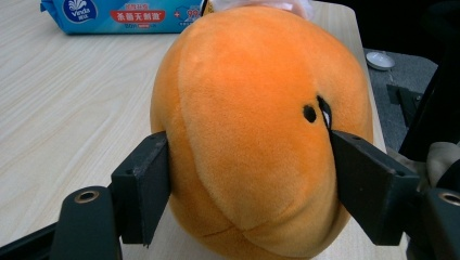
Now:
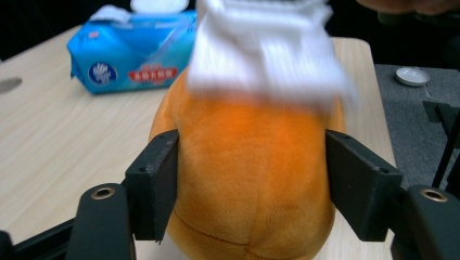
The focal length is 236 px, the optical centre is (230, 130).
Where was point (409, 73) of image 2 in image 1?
[377, 57]
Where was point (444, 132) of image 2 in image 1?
[401, 113]
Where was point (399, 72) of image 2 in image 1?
[369, 55]
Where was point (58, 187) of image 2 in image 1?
[34, 123]
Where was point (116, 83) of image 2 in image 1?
[96, 23]
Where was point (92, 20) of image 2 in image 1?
out of view
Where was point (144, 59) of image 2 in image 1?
out of view
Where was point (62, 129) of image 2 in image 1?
[33, 67]
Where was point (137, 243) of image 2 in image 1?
hidden
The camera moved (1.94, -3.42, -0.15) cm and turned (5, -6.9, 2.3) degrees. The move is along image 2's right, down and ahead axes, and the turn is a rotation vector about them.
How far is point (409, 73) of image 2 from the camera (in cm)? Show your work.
Match in image 1: (377, 57)
Lens distortion: small
With the camera's turn undone = (377, 57) rotated by (-5, 6.9, -2.3) degrees = (412, 67)
Shift in y = 67 - 73 = -6 px, too small to triangulate
Depth ≈ 135.0 cm
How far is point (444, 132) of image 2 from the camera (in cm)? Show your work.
Match in image 1: (401, 113)
Lens distortion: small
With the camera's turn undone = (401, 113) rotated by (-5, 6.9, -2.3) degrees = (447, 125)
Shift in y = 125 - 132 = -7 px, too small to triangulate
Depth ≈ 106.8 cm
